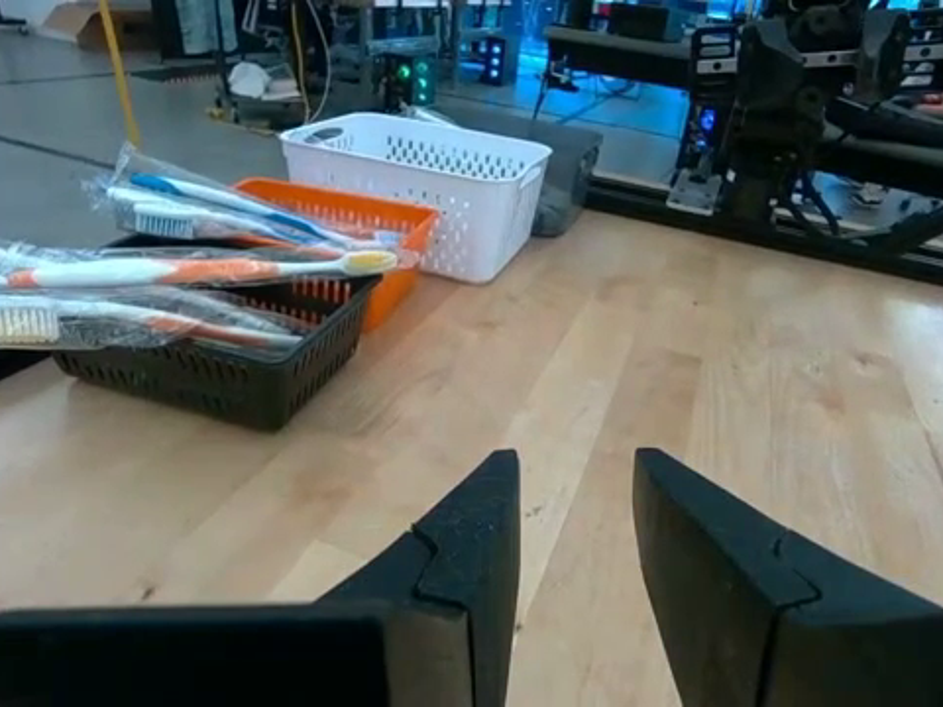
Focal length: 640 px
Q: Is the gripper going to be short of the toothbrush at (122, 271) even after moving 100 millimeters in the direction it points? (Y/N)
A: Y
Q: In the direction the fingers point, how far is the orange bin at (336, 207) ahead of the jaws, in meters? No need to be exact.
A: 0.40 meters from the fingertips.
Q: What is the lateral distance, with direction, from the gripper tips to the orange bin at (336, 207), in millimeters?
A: It comes to 146 millimeters left.
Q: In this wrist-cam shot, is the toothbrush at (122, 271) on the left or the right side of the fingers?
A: The answer is left.
